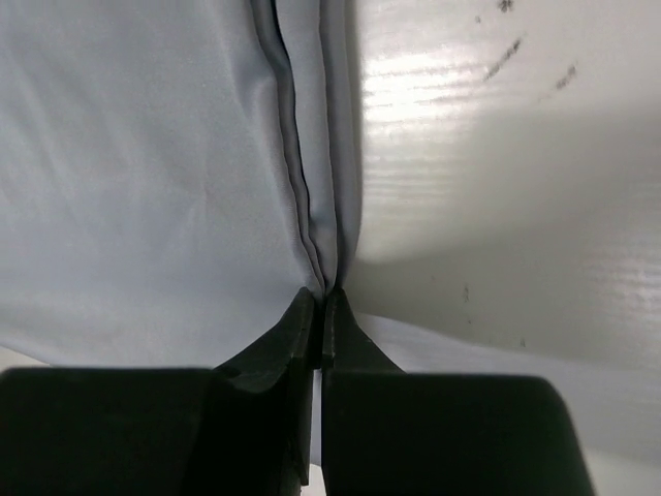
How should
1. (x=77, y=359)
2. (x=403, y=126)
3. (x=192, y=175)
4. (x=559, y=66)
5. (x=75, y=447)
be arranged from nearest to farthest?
(x=75, y=447)
(x=559, y=66)
(x=403, y=126)
(x=192, y=175)
(x=77, y=359)

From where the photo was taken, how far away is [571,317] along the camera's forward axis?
113mm

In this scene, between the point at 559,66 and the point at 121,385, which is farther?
the point at 559,66

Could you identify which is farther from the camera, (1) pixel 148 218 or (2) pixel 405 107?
(1) pixel 148 218

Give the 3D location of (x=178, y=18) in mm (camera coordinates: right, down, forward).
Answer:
(-53, -74, 131)

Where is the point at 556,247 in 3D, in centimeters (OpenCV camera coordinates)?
(5.8, 0.1, 10.7)

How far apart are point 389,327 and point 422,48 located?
8.8cm

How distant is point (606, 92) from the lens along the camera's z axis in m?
0.089

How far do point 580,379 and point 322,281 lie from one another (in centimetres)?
8.6

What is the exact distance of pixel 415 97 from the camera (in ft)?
0.352

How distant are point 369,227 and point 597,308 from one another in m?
0.068

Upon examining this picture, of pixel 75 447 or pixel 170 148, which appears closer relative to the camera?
pixel 75 447

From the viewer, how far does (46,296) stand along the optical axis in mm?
266

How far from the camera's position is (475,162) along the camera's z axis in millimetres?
107

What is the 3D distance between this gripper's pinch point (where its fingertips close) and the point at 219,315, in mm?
64

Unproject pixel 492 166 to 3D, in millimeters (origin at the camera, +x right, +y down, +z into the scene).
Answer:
(40, -21, 106)

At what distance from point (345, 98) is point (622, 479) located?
14.5cm

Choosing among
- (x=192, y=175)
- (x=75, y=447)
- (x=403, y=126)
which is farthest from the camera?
(x=192, y=175)

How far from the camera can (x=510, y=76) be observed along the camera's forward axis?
0.096m

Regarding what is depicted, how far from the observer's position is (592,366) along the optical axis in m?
0.116

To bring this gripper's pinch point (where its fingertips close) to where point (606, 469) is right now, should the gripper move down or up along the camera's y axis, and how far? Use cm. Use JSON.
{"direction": "down", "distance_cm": 5.2}

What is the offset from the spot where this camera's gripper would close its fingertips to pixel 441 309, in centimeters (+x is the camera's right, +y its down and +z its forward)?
(3.9, 0.2, -1.8)

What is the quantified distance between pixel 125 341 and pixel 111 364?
34 millimetres

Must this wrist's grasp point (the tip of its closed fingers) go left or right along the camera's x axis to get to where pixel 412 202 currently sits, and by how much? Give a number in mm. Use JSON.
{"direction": "right", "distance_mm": 27}

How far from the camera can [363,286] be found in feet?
0.458

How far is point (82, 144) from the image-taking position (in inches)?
7.23

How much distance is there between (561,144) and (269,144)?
8.4cm
